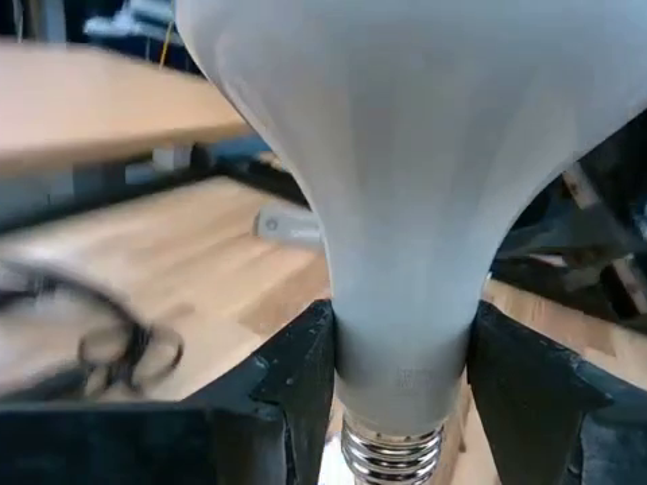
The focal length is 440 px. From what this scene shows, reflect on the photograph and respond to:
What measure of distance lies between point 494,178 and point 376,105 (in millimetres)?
22

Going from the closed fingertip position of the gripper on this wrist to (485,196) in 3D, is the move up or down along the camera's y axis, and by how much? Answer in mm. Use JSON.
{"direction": "up", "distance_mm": 28}

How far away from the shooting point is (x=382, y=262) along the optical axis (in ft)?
0.27

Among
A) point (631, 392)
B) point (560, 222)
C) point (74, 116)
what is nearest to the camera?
point (631, 392)

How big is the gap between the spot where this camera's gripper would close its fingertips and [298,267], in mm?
374

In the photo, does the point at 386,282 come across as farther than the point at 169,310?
No

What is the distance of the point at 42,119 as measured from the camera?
644 millimetres

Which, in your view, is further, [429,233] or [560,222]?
[560,222]

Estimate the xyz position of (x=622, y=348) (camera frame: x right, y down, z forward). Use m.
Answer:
(0.323, 0.114, 0.448)

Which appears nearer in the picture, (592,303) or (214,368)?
(214,368)

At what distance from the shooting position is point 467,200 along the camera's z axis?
7.0 centimetres

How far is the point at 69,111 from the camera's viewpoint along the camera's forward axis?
2.354ft

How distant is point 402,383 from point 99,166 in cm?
61.1

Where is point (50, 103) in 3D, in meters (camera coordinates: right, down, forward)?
(-0.450, -0.231, 0.746)

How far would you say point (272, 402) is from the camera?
6.1 cm

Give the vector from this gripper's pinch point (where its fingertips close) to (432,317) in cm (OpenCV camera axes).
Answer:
(0.5, -0.5, -2.3)

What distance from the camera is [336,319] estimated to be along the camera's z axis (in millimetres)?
97

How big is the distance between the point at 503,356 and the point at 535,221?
0.20m

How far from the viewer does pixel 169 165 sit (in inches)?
27.24

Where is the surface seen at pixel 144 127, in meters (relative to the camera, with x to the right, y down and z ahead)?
(-0.287, -0.186, 0.722)

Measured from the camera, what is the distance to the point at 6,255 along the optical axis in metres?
0.40

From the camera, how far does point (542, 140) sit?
6.3 centimetres

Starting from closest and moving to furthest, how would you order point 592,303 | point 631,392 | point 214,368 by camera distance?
point 631,392 → point 214,368 → point 592,303

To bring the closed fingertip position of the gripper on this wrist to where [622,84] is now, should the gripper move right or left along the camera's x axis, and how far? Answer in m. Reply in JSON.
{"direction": "right", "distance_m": 0.024}

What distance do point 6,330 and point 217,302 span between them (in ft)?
0.49
